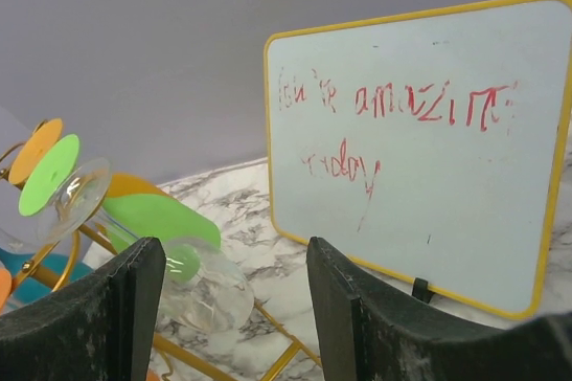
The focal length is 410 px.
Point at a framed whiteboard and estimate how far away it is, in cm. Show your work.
Pixel: (418, 126)
Opposite edges: (390, 274), (427, 12)
Size in pixels = √((427 − 390)² + (274 − 12)²) = 265 px
Real size ≈ 27.7 cm
Distance = focal length × real size ÷ size in pixels = 410 × 27.7 ÷ 265 = 42.9 cm
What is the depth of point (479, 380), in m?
0.042
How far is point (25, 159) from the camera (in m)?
0.391
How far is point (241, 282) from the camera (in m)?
0.352
